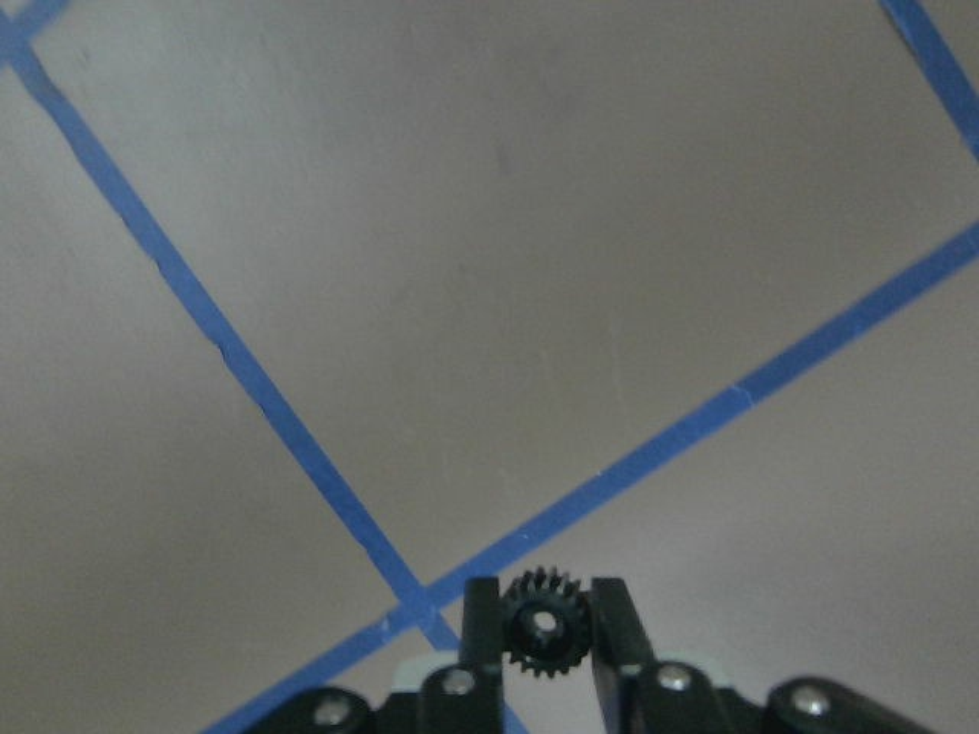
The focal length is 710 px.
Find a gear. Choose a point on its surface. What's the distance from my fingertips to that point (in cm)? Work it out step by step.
Where the fingertips would meet: at (544, 623), depth ≈ 16.0 cm
Gear: at (545, 604), depth ≈ 14.6 cm
Forward = object depth − fingertip depth = 14.6 − 16.0 = -1.4 cm
Right of the fingertips ≈ -0.1 cm
Down from the fingertips ≈ -0.9 cm
Total distance = √(forward² + right² + down²) = √((-1.4)² + (-0.1)² + (-0.9)²) = 1.7 cm
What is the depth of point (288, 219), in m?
0.243
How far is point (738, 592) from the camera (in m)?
0.249
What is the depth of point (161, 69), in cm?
23.9
